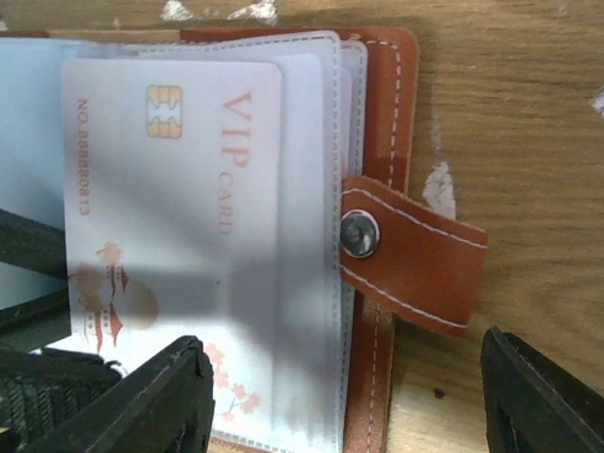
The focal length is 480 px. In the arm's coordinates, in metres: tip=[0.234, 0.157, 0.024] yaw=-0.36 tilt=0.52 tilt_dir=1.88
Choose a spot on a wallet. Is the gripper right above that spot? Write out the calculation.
Wallet: pixel (412, 261)
Where the gripper would land: (360, 346)
Gap right in the image ≈ 0.012 m
Gap up in the image ≈ 0.021 m
Image right, in the arm's axes = (cos(yaw), sin(yaw)) = (cos(-0.36), sin(-0.36)) = (0.936, -0.352)
Image up, in the arm's axes = (-sin(yaw), cos(yaw)) = (0.352, 0.936)
Move = gap right * image right + gap up * image up = 0.012 * (0.936, -0.352) + 0.021 * (0.352, 0.936) = (0.019, 0.015) m
New position = tip + move = (0.234, 0.157) + (0.019, 0.015) = (0.253, 0.172) m
Length of the move = sqrt(0.019^2 + 0.015^2) = 0.024 m
Lined up (within 0.02 m)? 0.024 >= 0.02, so no
